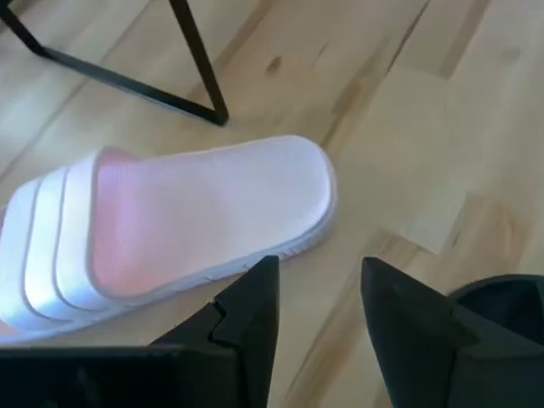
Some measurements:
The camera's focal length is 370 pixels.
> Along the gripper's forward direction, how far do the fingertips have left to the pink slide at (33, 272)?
81 mm
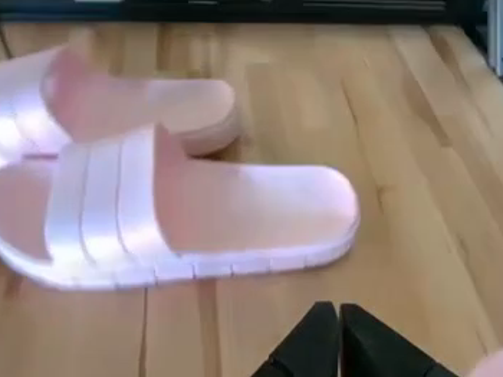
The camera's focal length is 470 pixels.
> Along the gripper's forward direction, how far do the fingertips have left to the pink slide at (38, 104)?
226 mm
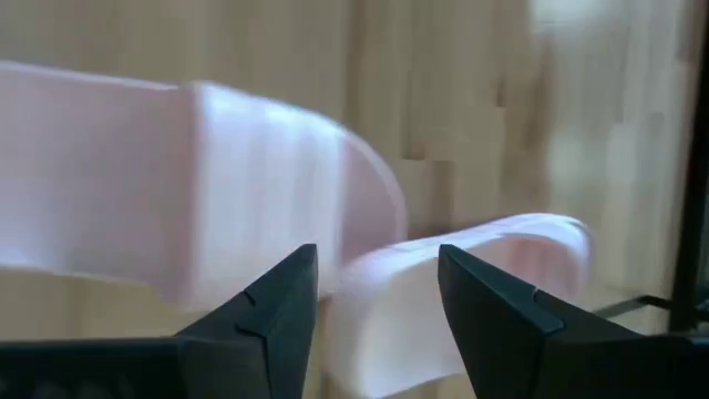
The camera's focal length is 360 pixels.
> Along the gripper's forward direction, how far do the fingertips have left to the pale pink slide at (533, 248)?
120 mm
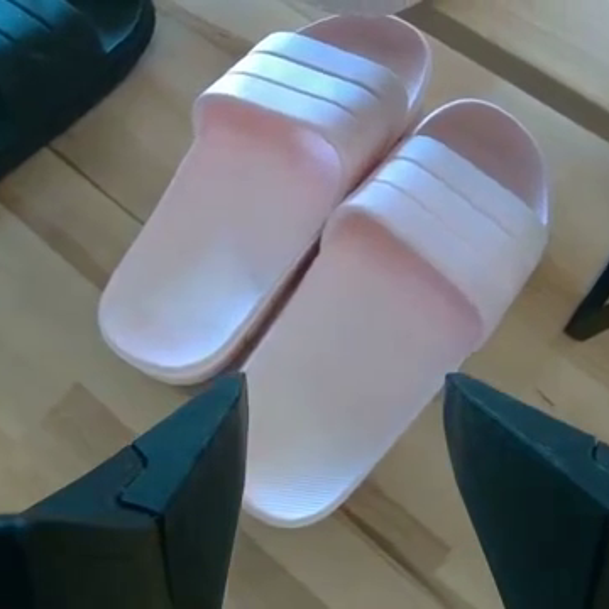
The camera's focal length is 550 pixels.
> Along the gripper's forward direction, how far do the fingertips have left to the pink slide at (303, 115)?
198 mm
